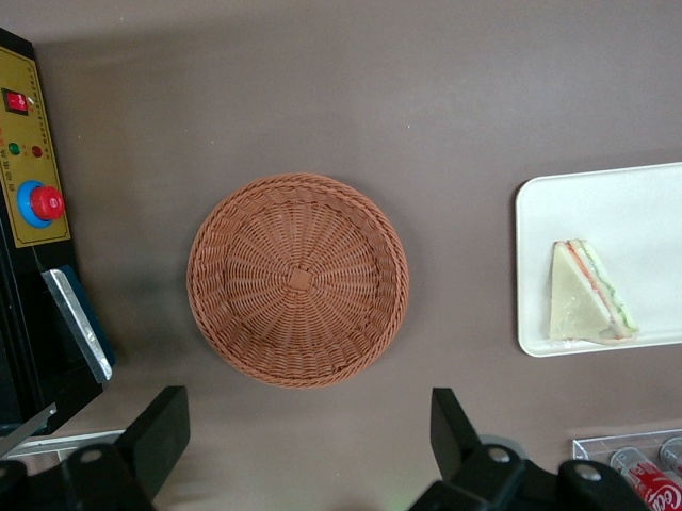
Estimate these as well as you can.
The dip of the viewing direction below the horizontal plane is 79 degrees.
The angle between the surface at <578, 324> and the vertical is 2 degrees.
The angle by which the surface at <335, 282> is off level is 1 degree.
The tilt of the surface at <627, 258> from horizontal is 0 degrees.
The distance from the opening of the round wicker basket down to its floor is 4.6 centimetres.
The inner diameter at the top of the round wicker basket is 27.3 centimetres.
